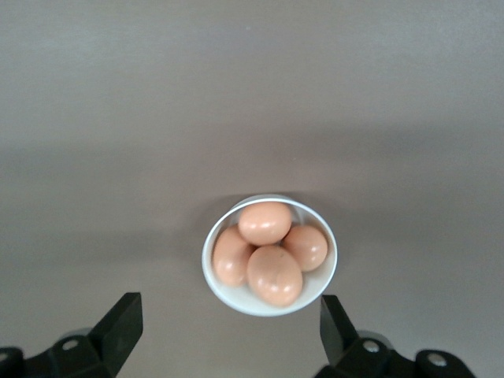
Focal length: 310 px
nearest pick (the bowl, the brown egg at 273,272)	brown egg
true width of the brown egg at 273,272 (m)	0.045
